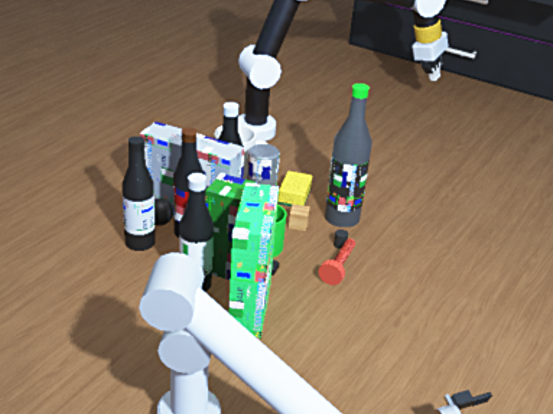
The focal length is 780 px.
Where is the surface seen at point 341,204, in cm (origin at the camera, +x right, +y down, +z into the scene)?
(13.3, -0.6, 160.6)

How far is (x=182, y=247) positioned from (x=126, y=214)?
16.9cm

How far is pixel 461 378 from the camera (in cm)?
129.3

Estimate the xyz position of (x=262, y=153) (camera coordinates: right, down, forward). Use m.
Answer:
(-0.031, -0.111, 1.626)

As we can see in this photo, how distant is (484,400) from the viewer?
1119mm

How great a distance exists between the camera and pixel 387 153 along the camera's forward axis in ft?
6.286

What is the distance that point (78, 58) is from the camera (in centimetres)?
227.2

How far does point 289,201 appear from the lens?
1.681 meters

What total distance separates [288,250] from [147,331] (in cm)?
35.6

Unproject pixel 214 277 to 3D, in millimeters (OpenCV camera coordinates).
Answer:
(-117, 134, 1466)

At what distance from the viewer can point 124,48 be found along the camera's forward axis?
235.6 centimetres

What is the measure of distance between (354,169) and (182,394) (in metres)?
0.643

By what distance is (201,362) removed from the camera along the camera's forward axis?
104.3cm

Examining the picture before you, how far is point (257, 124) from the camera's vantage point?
1912 millimetres

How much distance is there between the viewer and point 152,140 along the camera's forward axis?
5.093ft
